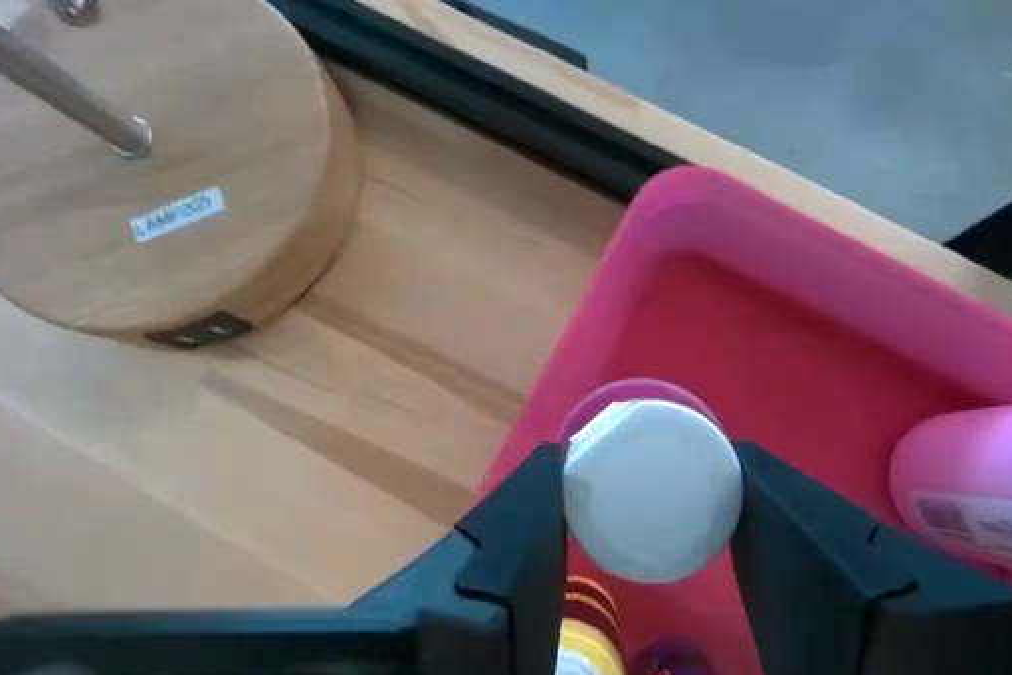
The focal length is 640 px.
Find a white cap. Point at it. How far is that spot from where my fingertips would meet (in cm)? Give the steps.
Where the fingertips would meet: pixel (654, 464), depth ≈ 10.9 cm
White cap: pixel (652, 476), depth ≈ 9.4 cm
Forward = object depth - fingertip depth = 9.4 - 10.9 = -1.5 cm
Right of the fingertips ≈ -0.2 cm
Down from the fingertips ≈ -0.1 cm
Straight-line distance = √(forward² + right² + down²) = √((-1.5)² + (-0.2)² + (-0.1)²) = 1.5 cm
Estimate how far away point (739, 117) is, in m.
1.19
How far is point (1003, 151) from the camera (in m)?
1.18
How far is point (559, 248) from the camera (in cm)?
25.3
